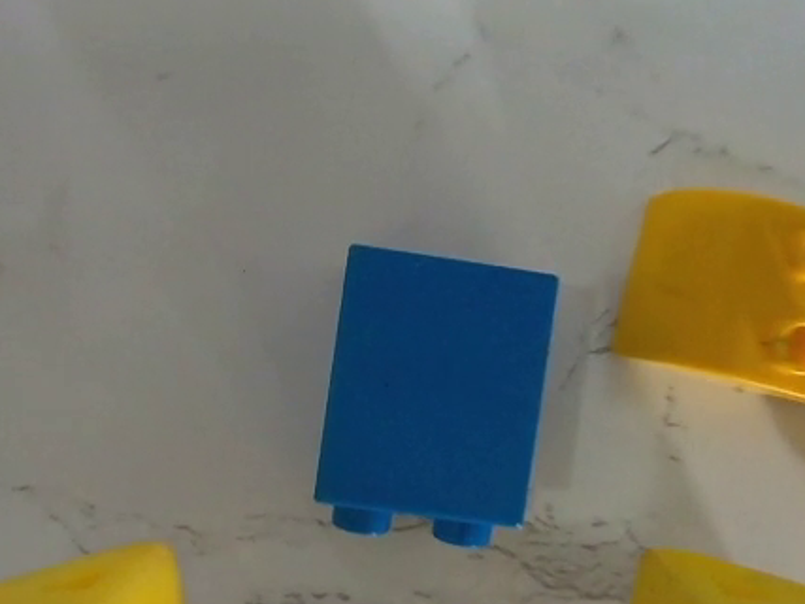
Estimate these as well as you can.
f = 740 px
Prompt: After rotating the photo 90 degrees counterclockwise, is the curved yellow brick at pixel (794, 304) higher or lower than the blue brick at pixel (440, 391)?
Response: Higher

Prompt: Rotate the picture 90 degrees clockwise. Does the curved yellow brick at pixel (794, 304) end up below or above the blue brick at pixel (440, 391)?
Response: Below

